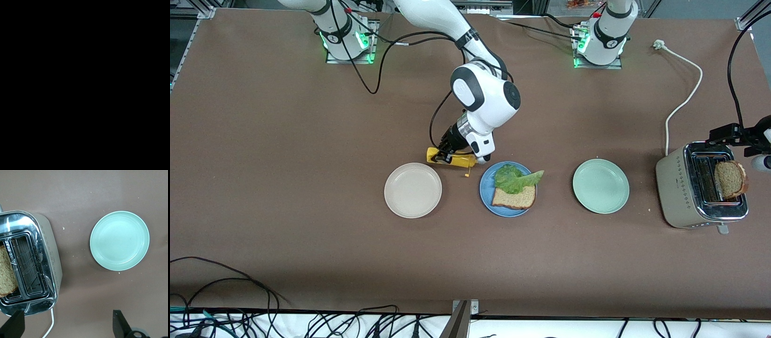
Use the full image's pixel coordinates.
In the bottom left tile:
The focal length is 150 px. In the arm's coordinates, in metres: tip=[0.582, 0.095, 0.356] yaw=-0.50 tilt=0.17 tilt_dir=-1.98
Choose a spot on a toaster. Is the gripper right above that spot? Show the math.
Toaster: at (46, 251)
Where the gripper would land: (73, 247)
Error right in the image ≈ -0.057 m
Error up in the image ≈ 0.029 m, ignoring height (the point only appears below the landing spot because of the viewpoint)
Image right, in the arm's axes = (cos(yaw), sin(yaw)) = (cos(-0.50), sin(-0.50)) = (0.878, -0.479)
Image up, in the arm's axes = (-sin(yaw), cos(yaw)) = (0.479, 0.878)
Move = error right * image right + error up * image up = -0.057 * (0.878, -0.479) + 0.029 * (0.479, 0.878) = (-0.036, 0.053) m
Target = tip + move = (0.582, 0.095) + (-0.036, 0.053) = (0.546, 0.148) m
Distance to move = sqrt((-0.036)^2 + 0.053^2) = 0.064 m
Lined up (within 0.02 m)? 0.064 >= 0.02, so no
